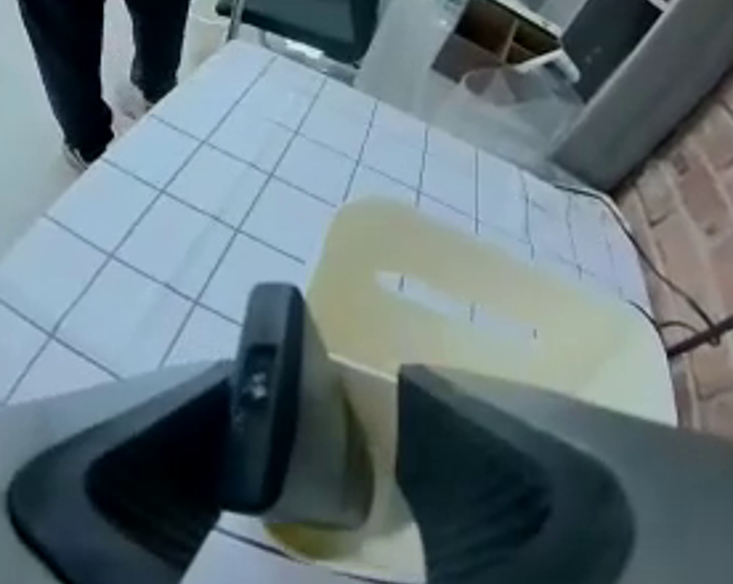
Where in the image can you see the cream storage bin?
(519,303)

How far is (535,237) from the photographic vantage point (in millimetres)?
439

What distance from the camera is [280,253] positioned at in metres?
0.306

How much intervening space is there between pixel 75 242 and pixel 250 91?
0.238 m

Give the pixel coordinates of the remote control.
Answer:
(264, 402)

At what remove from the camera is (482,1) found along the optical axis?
1.784 ft

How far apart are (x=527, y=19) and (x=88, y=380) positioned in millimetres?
752

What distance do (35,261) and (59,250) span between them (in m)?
0.018

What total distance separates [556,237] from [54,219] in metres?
0.499

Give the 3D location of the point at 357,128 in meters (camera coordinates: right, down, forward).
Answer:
(-0.007, -0.174, 0.405)

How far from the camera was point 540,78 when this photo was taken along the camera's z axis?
1.640 feet

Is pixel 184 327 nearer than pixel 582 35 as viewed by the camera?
Yes

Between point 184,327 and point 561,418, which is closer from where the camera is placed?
point 561,418

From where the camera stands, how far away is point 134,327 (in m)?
0.237

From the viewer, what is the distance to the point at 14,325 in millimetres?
201

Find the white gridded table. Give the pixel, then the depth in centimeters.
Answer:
(224, 171), 31.5 centimeters

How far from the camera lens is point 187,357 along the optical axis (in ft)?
0.804

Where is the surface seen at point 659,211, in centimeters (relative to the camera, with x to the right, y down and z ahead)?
(40.8, -9.0, 49.5)

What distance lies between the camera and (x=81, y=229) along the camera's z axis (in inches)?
9.53
